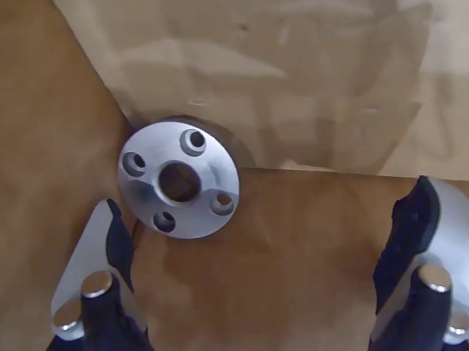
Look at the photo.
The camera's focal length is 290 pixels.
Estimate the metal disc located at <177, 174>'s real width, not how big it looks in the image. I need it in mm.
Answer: 59
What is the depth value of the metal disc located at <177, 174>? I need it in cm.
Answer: 14.7
